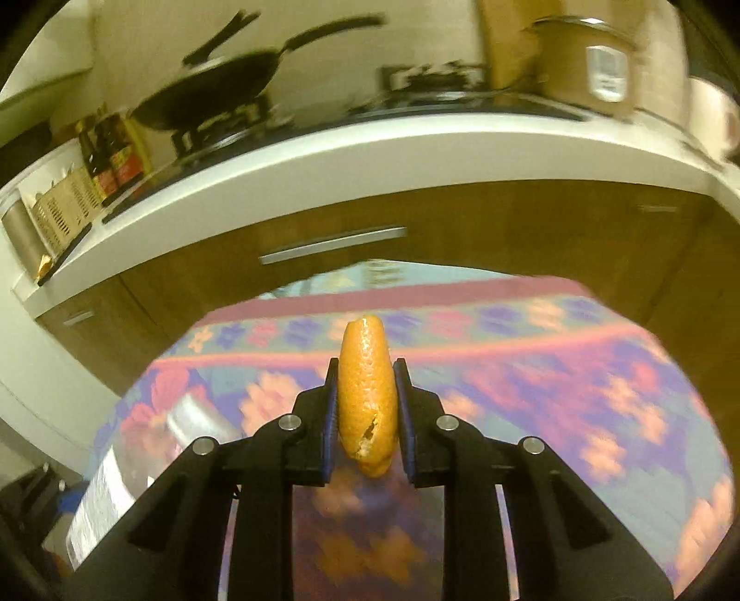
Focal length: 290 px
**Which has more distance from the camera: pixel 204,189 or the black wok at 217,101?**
The black wok at 217,101, I'd say.

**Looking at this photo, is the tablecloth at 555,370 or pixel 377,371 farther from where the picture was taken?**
The tablecloth at 555,370, it's more distant.

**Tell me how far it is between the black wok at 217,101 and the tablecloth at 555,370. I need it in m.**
I get 0.585 metres.

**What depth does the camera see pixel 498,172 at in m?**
The depth is 0.229 metres.

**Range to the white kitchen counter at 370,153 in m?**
Depth: 0.214 metres.

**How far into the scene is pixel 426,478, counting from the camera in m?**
0.062 metres.

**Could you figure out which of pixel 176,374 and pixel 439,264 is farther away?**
Pixel 439,264, it's more distant.

